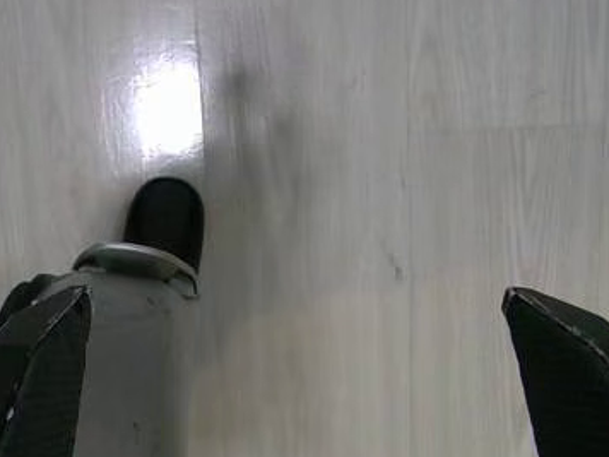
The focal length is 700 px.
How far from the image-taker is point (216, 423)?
0.66m

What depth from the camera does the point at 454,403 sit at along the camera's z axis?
2.243 feet

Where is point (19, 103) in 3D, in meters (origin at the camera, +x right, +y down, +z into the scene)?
(-0.246, -0.108, 0.576)

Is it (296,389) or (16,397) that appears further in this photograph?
(296,389)

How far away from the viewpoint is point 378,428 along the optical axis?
0.68 m

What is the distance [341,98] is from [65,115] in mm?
242

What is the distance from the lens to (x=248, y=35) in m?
0.59

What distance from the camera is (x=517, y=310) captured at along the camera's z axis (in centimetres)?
11.2

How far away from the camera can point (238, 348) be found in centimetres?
64.5

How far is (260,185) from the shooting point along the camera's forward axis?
0.62 metres

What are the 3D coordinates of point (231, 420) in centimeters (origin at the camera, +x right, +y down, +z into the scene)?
(-7.0, 18.2, 65.6)

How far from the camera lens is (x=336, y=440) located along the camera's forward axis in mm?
674

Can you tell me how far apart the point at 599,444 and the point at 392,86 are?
557 mm

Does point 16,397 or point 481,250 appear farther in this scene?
point 481,250

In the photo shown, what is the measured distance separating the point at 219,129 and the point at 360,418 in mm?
306

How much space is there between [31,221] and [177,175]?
0.14m

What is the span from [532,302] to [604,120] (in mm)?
606

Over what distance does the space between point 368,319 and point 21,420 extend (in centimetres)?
59.2

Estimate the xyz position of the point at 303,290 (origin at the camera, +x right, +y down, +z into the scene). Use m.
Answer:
(-0.002, 0.057, 0.643)

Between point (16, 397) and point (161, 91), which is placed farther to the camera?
point (161, 91)

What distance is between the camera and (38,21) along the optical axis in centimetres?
56.6
